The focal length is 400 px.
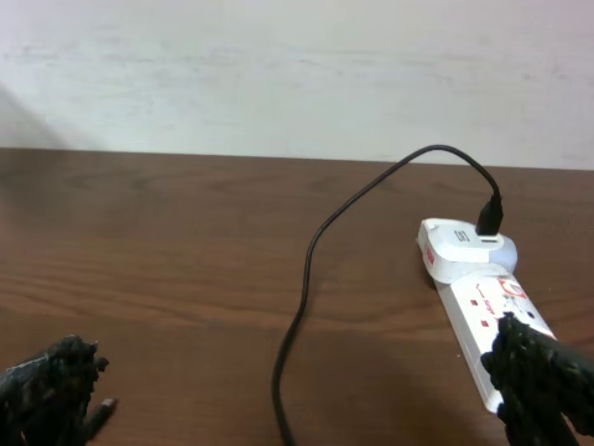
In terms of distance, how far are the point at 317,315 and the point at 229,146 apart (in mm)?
358

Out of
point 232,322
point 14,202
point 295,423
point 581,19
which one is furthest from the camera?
point 581,19

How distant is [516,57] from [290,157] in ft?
1.093

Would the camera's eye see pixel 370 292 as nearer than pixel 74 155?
Yes

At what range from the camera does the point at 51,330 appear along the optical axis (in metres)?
0.312

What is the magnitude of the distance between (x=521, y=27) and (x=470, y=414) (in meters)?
0.481

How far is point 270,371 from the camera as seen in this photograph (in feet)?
0.954

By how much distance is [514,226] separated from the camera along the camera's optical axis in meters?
0.479

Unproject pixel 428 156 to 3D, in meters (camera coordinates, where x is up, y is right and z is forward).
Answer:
(0.102, 0.202, 0.624)

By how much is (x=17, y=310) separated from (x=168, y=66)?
14.79 inches

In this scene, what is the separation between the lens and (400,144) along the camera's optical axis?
1.985ft

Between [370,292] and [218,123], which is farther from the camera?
[218,123]

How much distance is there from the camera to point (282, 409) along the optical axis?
26.6 centimetres

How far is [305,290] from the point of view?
360mm

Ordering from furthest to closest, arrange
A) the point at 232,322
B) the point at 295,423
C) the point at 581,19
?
the point at 581,19, the point at 232,322, the point at 295,423

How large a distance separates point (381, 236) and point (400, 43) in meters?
0.266

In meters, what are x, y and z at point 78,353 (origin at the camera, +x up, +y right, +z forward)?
(-0.028, -0.046, 0.083)

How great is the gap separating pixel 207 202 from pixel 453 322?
308 millimetres

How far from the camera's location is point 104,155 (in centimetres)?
60.7

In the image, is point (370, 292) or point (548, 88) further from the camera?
point (548, 88)

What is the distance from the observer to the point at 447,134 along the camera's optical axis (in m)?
0.596

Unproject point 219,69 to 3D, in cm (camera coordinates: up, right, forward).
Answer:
(21.3, -10.8, 55.4)

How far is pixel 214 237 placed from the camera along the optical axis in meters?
0.432
